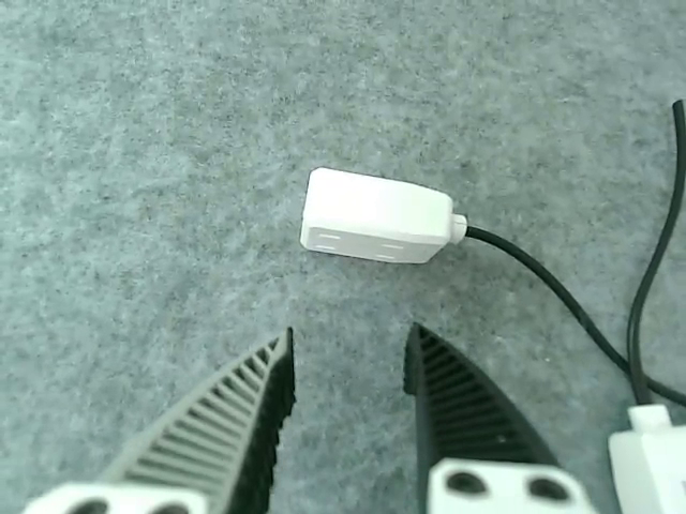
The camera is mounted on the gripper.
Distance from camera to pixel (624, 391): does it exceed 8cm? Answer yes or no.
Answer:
Yes.
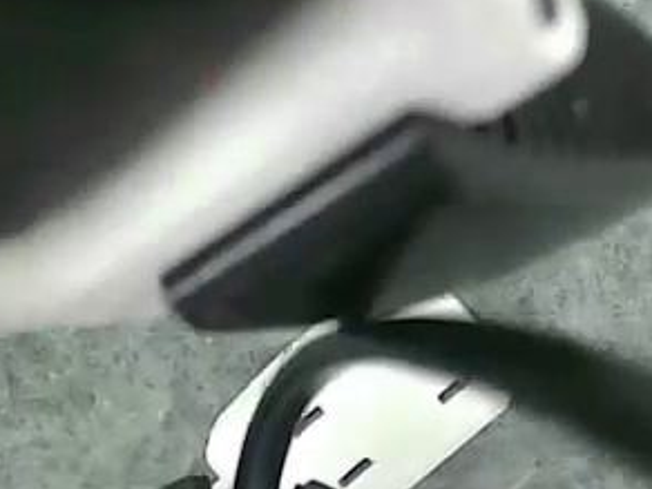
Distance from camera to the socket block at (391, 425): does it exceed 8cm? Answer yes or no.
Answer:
Yes.
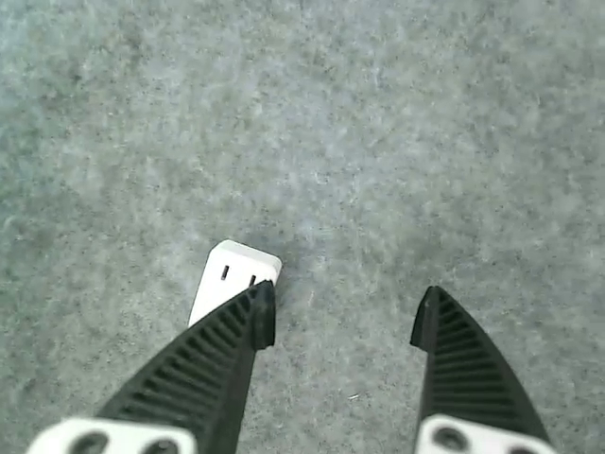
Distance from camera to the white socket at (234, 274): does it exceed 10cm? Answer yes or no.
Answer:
Yes.
